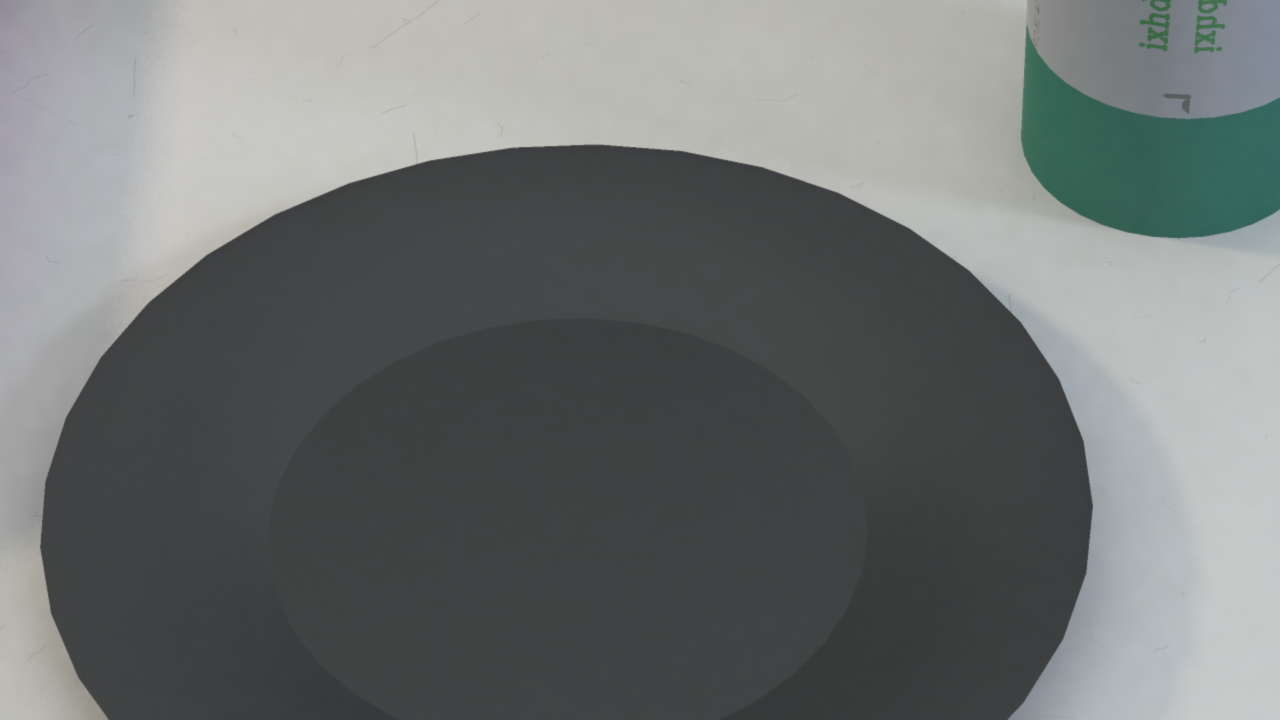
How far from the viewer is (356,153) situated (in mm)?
1197

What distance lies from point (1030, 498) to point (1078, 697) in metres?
0.053

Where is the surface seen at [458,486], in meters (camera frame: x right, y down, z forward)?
(-0.043, 0.030, 1.105)

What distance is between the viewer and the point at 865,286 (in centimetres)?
114.0

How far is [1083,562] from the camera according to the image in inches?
42.05

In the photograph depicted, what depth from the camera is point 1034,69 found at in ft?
3.822

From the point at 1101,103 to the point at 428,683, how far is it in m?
0.228

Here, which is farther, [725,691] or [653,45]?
[653,45]

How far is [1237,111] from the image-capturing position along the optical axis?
44.89 inches

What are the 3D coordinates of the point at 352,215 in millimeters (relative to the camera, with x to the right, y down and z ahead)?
(-72, -36, 1159)

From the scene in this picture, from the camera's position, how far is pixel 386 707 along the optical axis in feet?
3.463

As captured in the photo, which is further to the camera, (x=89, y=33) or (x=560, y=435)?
(x=89, y=33)

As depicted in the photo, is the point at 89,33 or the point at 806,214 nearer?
the point at 806,214

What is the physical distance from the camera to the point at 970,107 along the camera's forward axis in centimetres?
120.5

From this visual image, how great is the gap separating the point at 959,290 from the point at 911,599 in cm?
9.8

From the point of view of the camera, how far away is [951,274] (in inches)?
44.81

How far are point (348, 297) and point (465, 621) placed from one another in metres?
0.108
